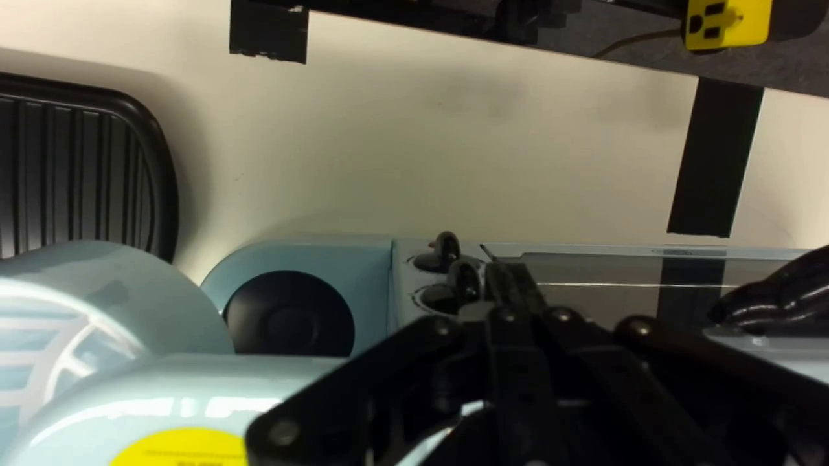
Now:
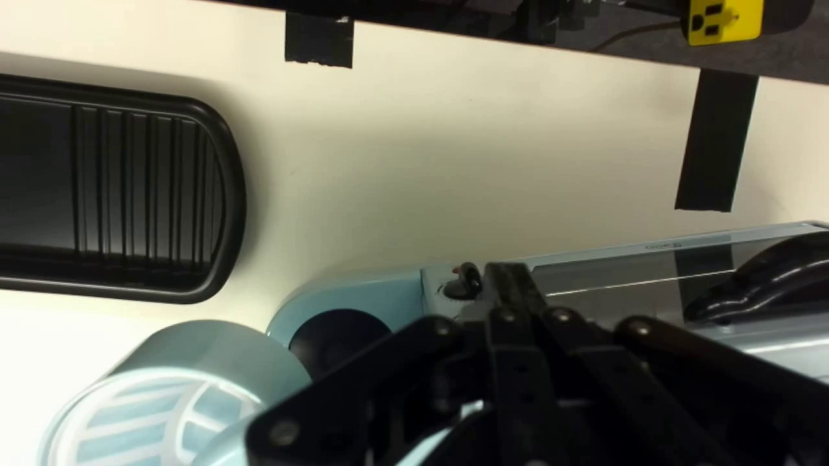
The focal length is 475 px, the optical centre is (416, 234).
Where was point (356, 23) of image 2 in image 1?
[311, 13]
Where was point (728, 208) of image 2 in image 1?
[727, 233]
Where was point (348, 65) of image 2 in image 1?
[302, 60]
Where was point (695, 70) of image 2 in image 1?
[693, 78]
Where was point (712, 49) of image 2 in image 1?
[714, 61]
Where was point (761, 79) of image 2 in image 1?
[767, 91]
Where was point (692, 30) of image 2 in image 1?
[689, 32]
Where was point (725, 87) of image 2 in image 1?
[726, 97]
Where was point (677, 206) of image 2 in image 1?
[671, 225]
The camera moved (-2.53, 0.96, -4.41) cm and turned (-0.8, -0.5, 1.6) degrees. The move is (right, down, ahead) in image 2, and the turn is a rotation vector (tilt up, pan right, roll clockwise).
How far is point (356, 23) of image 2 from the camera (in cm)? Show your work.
In image 1: (311, 13)
Lens distortion: small
Corrected for the turn = (311, 13) rotated by (0.8, 0.5, -1.6) degrees = (308, 8)
Disparity in x = 308 - 356 = -48 px
Pixels from centre = 308 - 416 = -108 px
Depth = (focal length · move right - pixels from centre · move ahead) / disparity = (475 · (-2.53) - (-108) · (-4.41)) / (-48) = (-1201.75 - 476.28) / (-48) = -1678.03 / (-48) = 35.0 cm
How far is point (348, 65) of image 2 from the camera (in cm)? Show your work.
In image 1: (302, 60)
Lens distortion: small
Corrected for the turn = (302, 60) rotated by (0.8, 0.5, -1.6) degrees = (301, 56)
Disparity in x = 301 - 348 = -47 px
Pixels from centre = 301 - 416 = -115 px
Depth = (focal length · move right - pixels from centre · move ahead) / disparity = (475 · (-2.53) - (-115) · (-4.41)) / (-47) = (-1201.75 - 507.15) / (-47) = -1708.9 / (-47) = 36.4 cm
